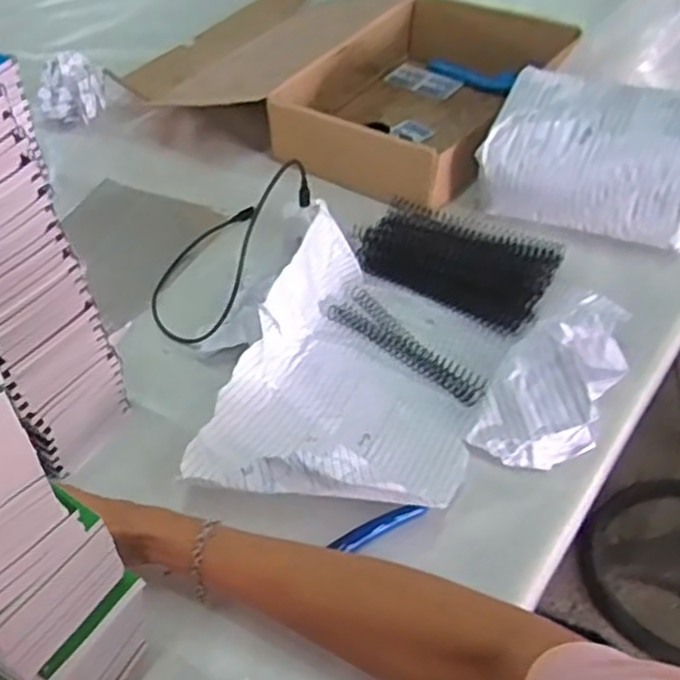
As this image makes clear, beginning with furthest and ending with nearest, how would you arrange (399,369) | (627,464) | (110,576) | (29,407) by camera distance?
(627,464) → (399,369) → (29,407) → (110,576)

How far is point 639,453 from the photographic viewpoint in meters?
1.517

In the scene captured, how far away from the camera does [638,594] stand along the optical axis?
1.276 m

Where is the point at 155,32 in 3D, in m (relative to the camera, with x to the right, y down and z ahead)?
(-0.322, -0.508, 1.301)

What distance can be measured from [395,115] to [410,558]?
561 mm

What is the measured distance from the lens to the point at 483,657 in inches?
14.41

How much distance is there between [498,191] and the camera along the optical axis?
735 mm

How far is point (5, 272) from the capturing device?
1.440 feet

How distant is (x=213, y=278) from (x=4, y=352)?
10.35 inches

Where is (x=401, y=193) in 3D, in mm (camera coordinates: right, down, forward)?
(52, -136, 777)

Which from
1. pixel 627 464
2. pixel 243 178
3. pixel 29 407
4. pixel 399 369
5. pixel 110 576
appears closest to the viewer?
pixel 110 576

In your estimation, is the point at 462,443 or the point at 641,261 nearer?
the point at 462,443

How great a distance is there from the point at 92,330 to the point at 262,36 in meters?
0.721

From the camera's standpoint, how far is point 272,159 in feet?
2.756

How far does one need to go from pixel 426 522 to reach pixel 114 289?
50.2 cm

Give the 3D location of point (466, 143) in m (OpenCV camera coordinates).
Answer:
(0.107, -0.172, 0.754)

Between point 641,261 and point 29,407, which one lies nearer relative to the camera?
point 29,407

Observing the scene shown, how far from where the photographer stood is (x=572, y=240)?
0.733 meters

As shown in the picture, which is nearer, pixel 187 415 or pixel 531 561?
pixel 531 561

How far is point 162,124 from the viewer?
34.72 inches

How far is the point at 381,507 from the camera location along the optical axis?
20.83 inches

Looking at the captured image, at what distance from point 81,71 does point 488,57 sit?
46.7cm

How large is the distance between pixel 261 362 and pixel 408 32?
0.539 meters
